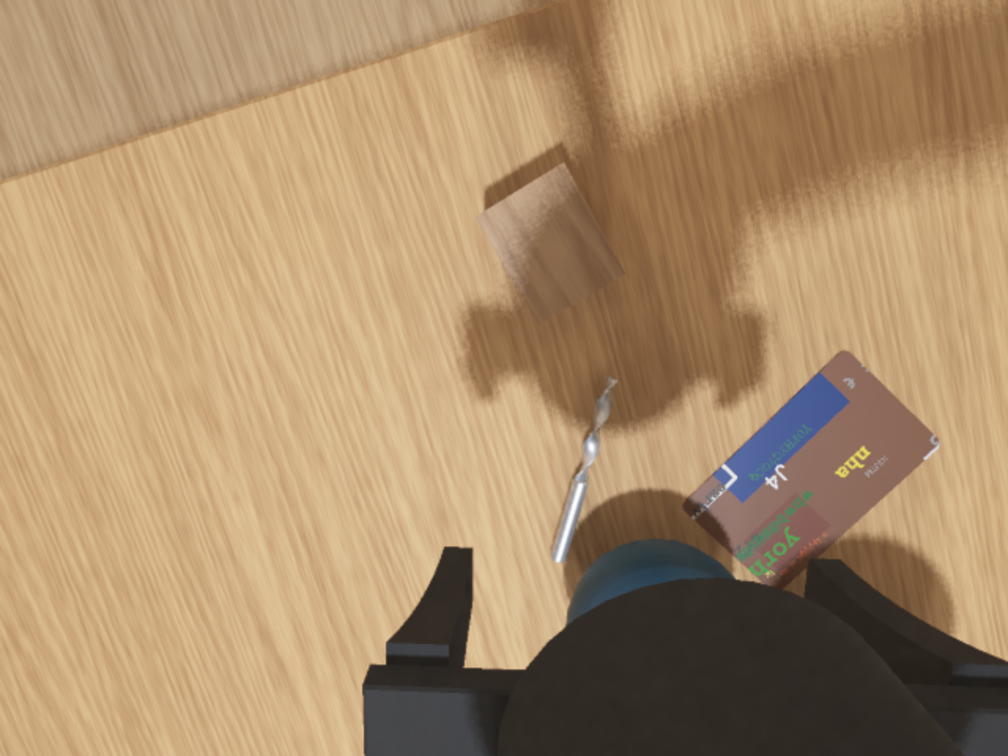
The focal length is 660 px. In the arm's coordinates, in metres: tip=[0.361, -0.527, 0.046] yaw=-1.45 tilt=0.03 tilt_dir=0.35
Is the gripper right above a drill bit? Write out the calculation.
Drill bit: pixel (581, 476)
Where the gripper would land: (595, 456)
Gap right in the image ≈ -0.005 m
Gap up in the image ≈ -0.006 m
Image right, in the arm's axes = (cos(yaw), sin(yaw)) = (cos(-1.45), sin(-1.45)) = (0.121, -0.993)
Image up, in the arm's axes = (-sin(yaw), cos(yaw)) = (0.993, 0.121)
Move = gap right * image right + gap up * image up = -0.005 * (0.121, -0.993) + (-0.006) * (0.993, 0.121) = (-0.007, 0.004) m
Target = tip + move = (0.361, -0.527) + (-0.007, 0.004) = (0.354, -0.523) m
Length of the move = sqrt((-0.007)^2 + 0.004^2) = 0.008 m
Lined up (within 0.02 m)? 0.008 < 0.02, so yes
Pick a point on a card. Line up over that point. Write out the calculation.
Card: pixel (811, 471)
Where the gripper would land: (595, 456)
Gap right in the image ≈ 0.083 m
Gap up in the image ≈ -0.003 m
Image right, in the arm's axes = (cos(yaw), sin(yaw)) = (cos(-1.45), sin(-1.45)) = (0.121, -0.993)
Image up, in the arm's axes = (-sin(yaw), cos(yaw)) = (0.993, 0.121)
Move = gap right * image right + gap up * image up = 0.083 * (0.121, -0.993) + (-0.003) * (0.993, 0.121) = (0.007, -0.083) m
Target = tip + move = (0.361, -0.527) + (0.007, -0.083) = (0.368, -0.610) m
Length of the move = sqrt(0.007^2 + (-0.083)^2) = 0.083 m
Lined up before the move (within 0.02 m)? 0.083 >= 0.02, so no
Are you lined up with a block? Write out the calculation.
Block: pixel (550, 244)
Where the gripper would land: (595, 456)
Gap right in the image ≈ -0.021 m
Gap up in the image ≈ 0.079 m
Image right, in the arm's axes = (cos(yaw), sin(yaw)) = (cos(-1.45), sin(-1.45)) = (0.121, -0.993)
Image up, in the arm's axes = (-sin(yaw), cos(yaw)) = (0.993, 0.121)
Move = gap right * image right + gap up * image up = -0.021 * (0.121, -0.993) + 0.079 * (0.993, 0.121) = (0.076, 0.030) m
Target = tip + move = (0.361, -0.527) + (0.076, 0.030) = (0.437, -0.497) m
Length of the move = sqrt(0.076^2 + 0.030^2) = 0.082 m
Lined up (within 0.02 m)? 0.082 >= 0.02, so no
